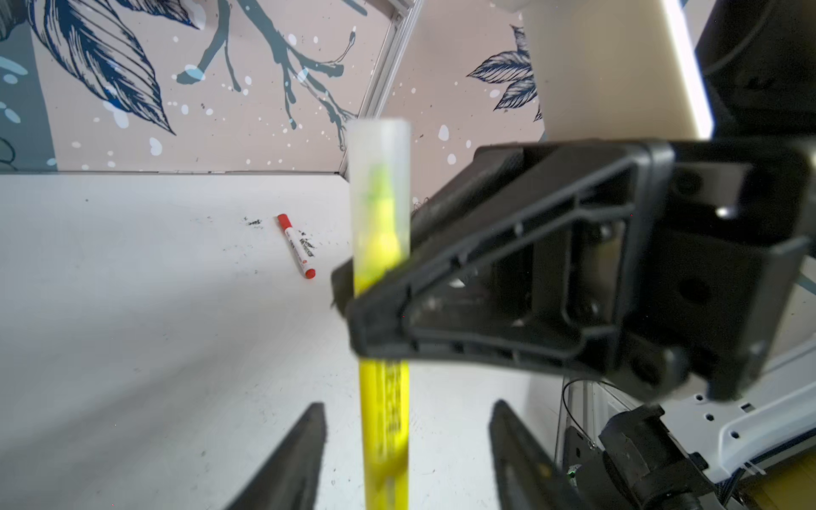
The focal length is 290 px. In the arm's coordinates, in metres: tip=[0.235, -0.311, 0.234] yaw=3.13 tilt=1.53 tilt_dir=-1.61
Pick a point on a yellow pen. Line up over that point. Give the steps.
Yellow pen: at (383, 424)
Spot straight below the gripper: (403, 414)
Offset right in the image ≈ -0.007 m
Offset up in the image ≈ -0.005 m
Image right, in the arm's axes = (cos(yaw), sin(yaw)) = (cos(3.13), sin(3.13)) = (-1.000, 0.012)
Image up, in the arm's axes = (-sin(yaw), cos(yaw)) = (-0.012, -1.000)
Move = offset right * image right + offset up * image up = -0.007 * (-1.000, 0.012) + (-0.005) * (-0.012, -1.000) = (0.007, 0.005) m
Target = tip + move = (0.235, -0.311) + (0.007, 0.005) = (0.242, -0.306) m
Length of the move = sqrt(0.007^2 + 0.005^2) = 0.009 m
Lined up already (within 0.02 m)? 0.009 < 0.02, so yes
